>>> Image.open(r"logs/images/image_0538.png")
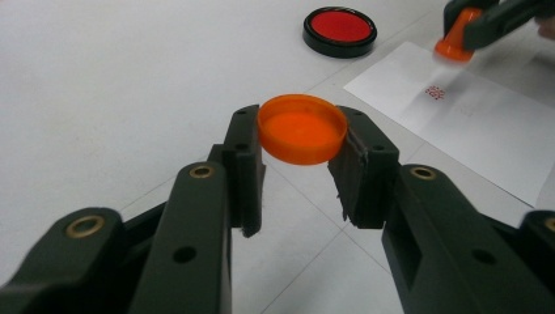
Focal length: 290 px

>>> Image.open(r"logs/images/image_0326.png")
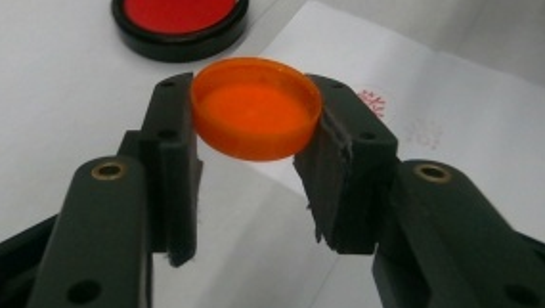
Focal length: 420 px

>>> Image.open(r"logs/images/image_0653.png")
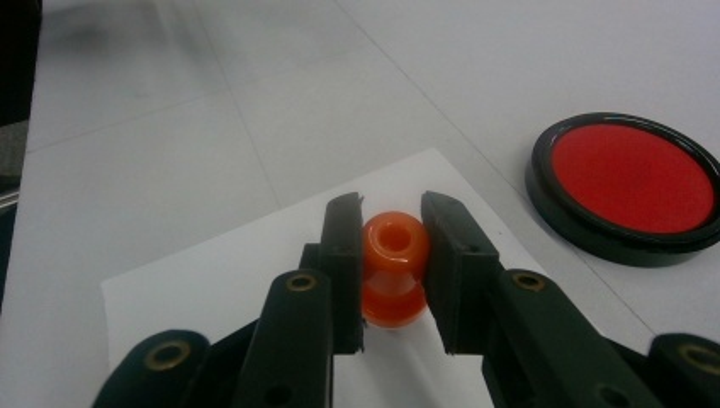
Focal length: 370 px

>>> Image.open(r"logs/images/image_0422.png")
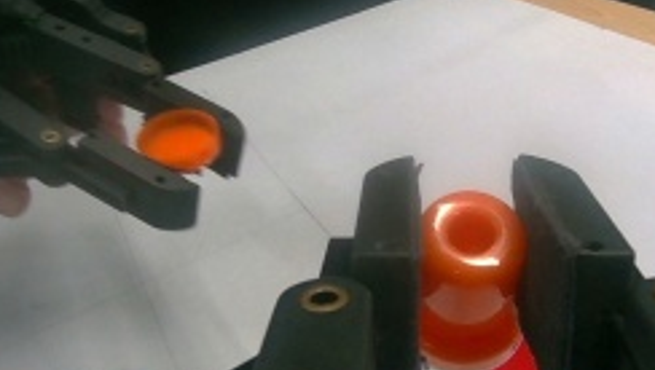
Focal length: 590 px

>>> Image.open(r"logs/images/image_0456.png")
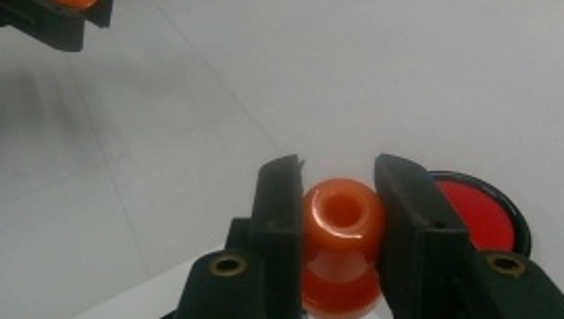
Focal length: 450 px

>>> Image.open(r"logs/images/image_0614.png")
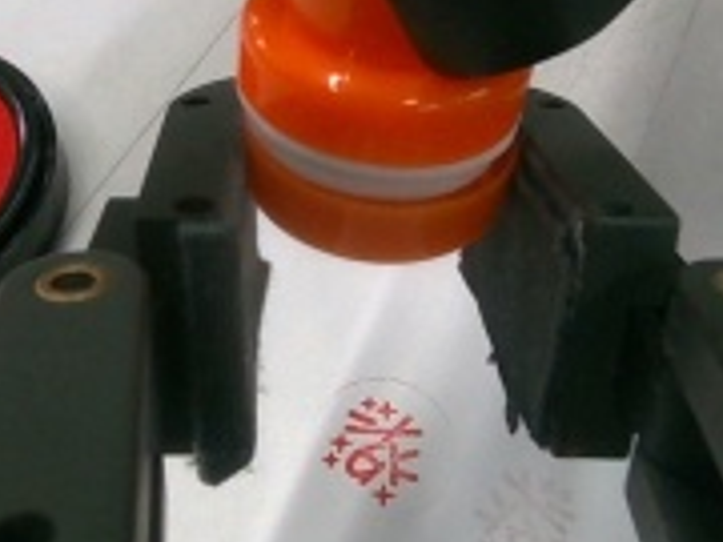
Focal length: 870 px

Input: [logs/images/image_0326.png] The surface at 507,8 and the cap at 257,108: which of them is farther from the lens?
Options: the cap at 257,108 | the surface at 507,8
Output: the surface at 507,8
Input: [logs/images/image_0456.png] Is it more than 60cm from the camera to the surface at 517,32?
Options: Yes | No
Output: No
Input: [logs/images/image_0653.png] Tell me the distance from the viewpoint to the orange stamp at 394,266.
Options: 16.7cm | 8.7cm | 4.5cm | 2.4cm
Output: 8.7cm
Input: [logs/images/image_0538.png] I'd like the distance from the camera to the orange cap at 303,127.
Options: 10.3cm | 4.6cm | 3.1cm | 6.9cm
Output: 10.3cm
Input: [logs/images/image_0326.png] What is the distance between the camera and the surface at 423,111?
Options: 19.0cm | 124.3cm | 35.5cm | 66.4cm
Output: 19.0cm
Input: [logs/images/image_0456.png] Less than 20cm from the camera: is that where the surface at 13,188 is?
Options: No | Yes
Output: No
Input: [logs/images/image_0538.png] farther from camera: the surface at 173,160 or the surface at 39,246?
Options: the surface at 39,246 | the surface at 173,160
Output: the surface at 173,160
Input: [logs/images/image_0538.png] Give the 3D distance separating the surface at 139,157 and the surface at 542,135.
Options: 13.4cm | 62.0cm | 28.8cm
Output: 28.8cm
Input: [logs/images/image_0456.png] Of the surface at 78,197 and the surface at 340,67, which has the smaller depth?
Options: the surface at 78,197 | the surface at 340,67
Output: the surface at 78,197
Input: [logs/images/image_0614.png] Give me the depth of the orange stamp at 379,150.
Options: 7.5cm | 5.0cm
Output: 7.5cm
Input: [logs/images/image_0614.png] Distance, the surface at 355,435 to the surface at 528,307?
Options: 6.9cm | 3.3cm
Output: 6.9cm
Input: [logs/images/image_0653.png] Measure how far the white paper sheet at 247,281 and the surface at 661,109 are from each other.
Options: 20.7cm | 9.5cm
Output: 20.7cm
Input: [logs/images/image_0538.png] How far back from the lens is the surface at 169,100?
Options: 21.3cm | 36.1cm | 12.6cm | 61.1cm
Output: 21.3cm
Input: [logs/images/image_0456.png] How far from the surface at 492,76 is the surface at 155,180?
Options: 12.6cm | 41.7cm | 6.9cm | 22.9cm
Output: 22.9cm
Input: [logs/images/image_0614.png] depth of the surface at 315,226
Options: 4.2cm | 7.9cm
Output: 7.9cm
